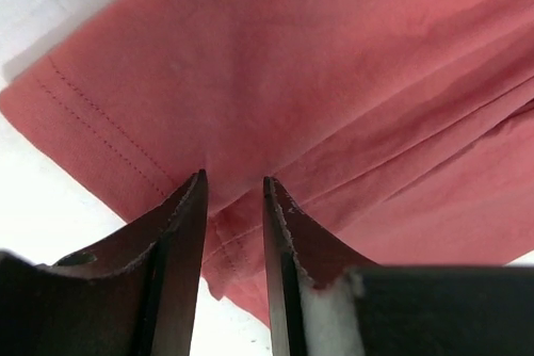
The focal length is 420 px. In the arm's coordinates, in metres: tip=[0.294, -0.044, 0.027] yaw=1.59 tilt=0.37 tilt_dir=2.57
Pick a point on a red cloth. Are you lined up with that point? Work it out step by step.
Red cloth: pixel (374, 44)
Spot straight below the gripper: (229, 166)
Error right in the image: about 0.053 m
Error up in the image: about 0.044 m
Image right, in the arm's axes = (cos(yaw), sin(yaw)) = (cos(1.59), sin(1.59)) = (-0.019, 1.000)
Image up, in the arm's axes = (-sin(yaw), cos(yaw)) = (-1.000, -0.019)
Move = error right * image right + error up * image up = 0.053 * (-0.019, 1.000) + 0.044 * (-1.000, -0.019) = (-0.045, 0.052) m
Target = tip + move = (0.294, -0.044) + (-0.045, 0.052) = (0.249, 0.008) m
Length of the move = sqrt((-0.045)^2 + 0.052^2) = 0.069 m
Lined up (within 0.02 m)? 0.069 >= 0.02, so no
